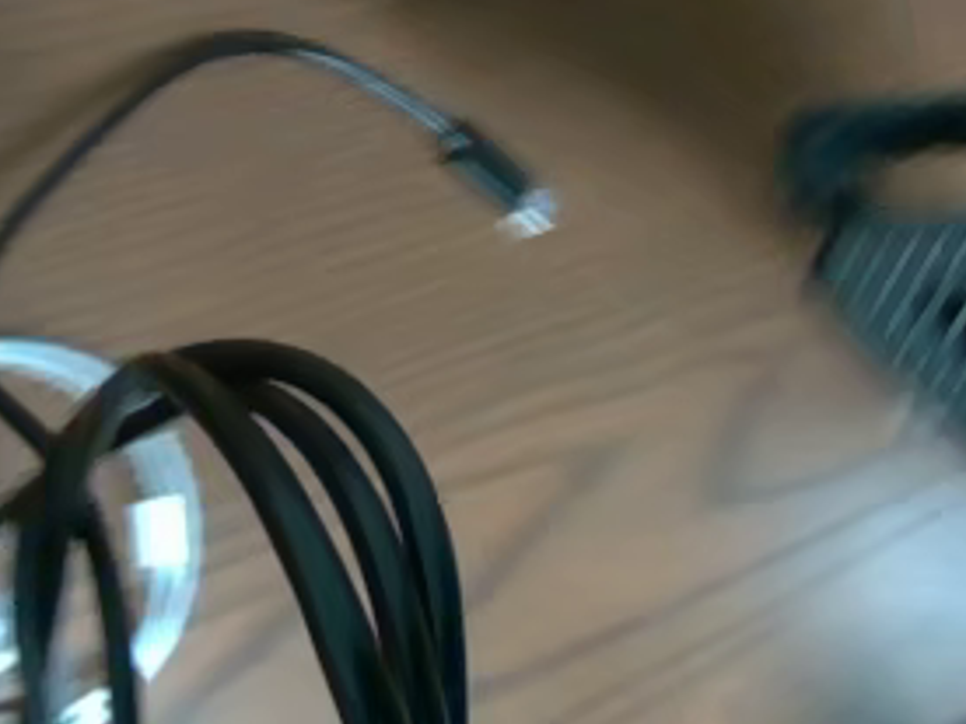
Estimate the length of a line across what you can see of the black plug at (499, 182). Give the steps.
Actual size ≈ 4.5 cm
Edges: (450, 127), (545, 234)
Apparent size = √((545 - 450)² + (234 - 127)²) = 143 px
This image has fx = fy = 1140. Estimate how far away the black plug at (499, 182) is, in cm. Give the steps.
Distance from the camera = focal length · actual size / apparent size = 1140 · 4.5 / 143 = 35.9 cm
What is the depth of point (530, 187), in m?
0.36
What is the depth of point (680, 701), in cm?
40.5
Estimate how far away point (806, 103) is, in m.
0.43
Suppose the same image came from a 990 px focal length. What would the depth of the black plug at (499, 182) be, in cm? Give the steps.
Distance from the camera = focal length · actual size / apparent size = 990 · 4.5 / 143 = 31.2 cm
